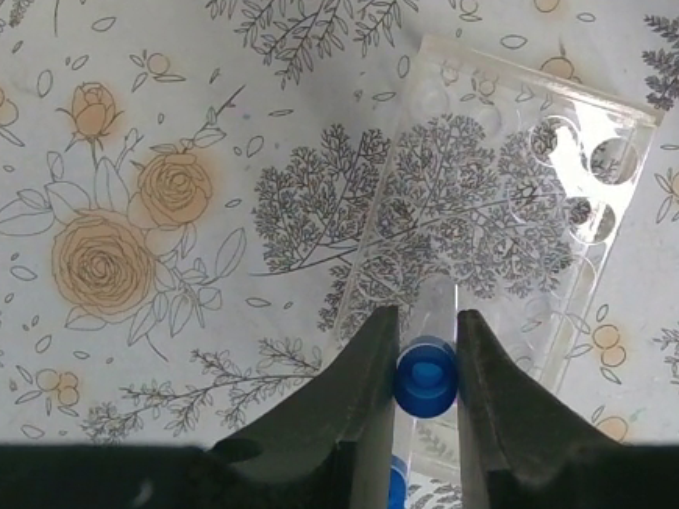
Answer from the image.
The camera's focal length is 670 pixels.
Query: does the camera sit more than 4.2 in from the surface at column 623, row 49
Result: yes
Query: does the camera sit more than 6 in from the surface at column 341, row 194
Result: yes
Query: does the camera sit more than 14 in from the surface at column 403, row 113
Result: no
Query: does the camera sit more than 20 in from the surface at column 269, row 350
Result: no
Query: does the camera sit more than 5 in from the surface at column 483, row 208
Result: yes
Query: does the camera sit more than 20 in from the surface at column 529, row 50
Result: no
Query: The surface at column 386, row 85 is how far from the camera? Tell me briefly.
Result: 9.1 in from the camera.
